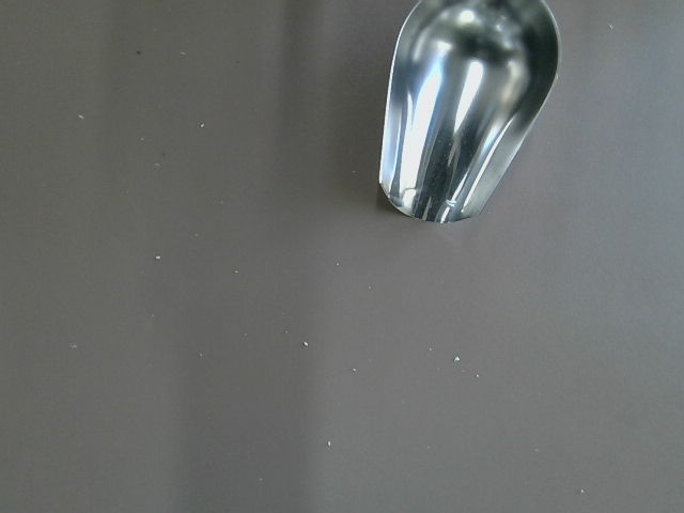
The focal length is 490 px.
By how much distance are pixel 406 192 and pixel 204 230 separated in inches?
5.51

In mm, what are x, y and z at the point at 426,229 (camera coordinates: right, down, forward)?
(57, -17, 334)

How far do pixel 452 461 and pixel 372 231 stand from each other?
0.164 meters

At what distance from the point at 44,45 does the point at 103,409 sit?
259mm

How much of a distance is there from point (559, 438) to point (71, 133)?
39.4 centimetres

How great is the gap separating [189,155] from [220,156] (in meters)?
0.022

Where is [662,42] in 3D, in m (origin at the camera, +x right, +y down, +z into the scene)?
(0.212, -0.142, 0.328)

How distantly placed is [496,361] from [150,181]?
10.50 inches

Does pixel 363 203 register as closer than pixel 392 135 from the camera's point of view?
No

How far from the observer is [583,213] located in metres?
0.330

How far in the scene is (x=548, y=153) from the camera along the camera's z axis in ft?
1.084

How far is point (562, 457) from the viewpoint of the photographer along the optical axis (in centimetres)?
33.0

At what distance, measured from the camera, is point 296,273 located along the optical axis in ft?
1.108

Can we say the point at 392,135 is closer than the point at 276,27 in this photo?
Yes

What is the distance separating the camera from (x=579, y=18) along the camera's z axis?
33.0 centimetres

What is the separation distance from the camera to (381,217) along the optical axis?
336 millimetres

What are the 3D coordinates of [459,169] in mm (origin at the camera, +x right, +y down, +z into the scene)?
(73, -54, 311)

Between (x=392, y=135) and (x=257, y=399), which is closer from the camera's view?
(x=392, y=135)

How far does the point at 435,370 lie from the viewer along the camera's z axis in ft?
1.095

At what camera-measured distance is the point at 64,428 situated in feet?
1.130

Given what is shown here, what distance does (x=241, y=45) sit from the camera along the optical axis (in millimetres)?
340
